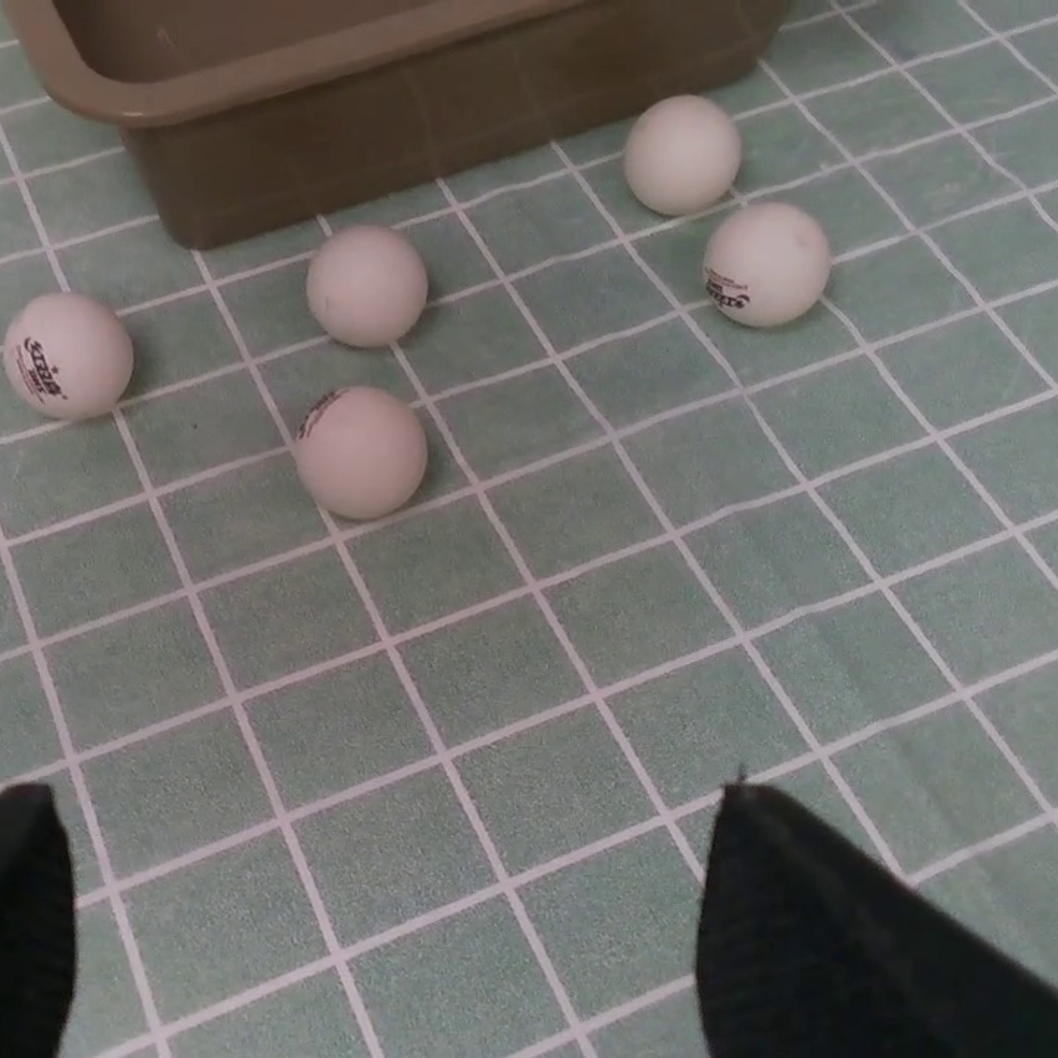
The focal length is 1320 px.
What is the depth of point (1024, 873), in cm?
35.0
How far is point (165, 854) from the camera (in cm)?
35.4
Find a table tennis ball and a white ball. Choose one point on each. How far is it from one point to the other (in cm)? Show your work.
Table tennis ball: at (769, 247), depth ≈ 42.5 cm
White ball: at (363, 269), depth ≈ 42.3 cm
Gap in the image plane ≈ 13.0 cm
Depth gap = 42.5 − 42.3 = 0.2 cm
Distance = √(gap in the image plane² + depth gap²) = √(13.0² + 0.2²) = 13.0 cm
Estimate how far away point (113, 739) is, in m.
0.372
